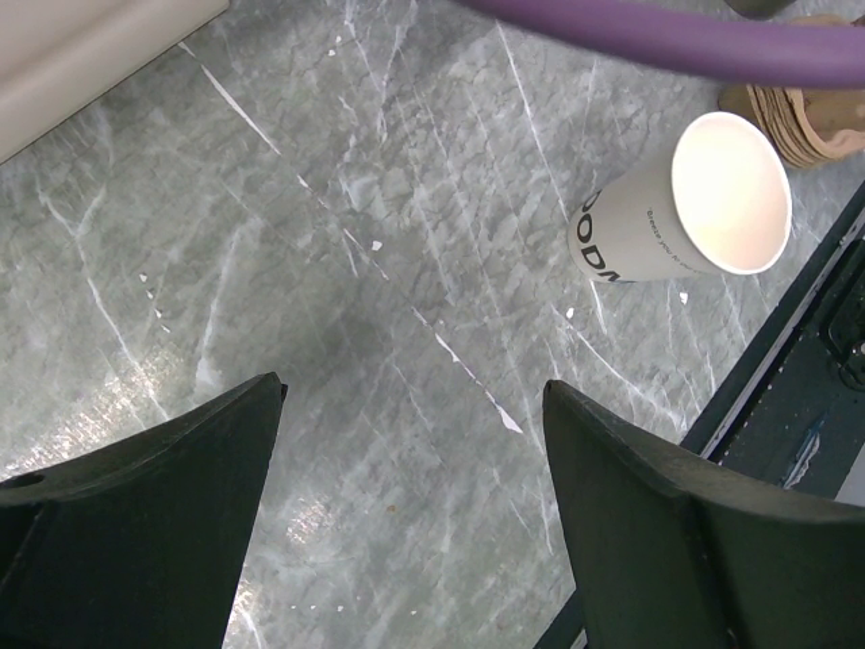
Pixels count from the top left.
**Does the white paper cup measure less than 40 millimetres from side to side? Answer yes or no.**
No.

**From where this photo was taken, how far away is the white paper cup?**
298 millimetres.

